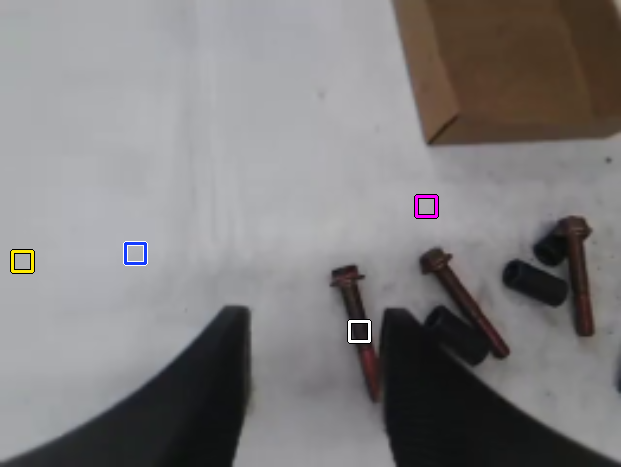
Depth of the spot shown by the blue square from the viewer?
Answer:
10.2 inches
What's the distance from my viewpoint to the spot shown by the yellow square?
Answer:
9.7 inches
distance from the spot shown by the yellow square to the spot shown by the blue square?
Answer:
2.1 inches
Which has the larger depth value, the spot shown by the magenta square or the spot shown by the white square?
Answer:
The spot shown by the magenta square
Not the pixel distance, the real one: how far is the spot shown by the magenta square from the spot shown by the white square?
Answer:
3.8 inches
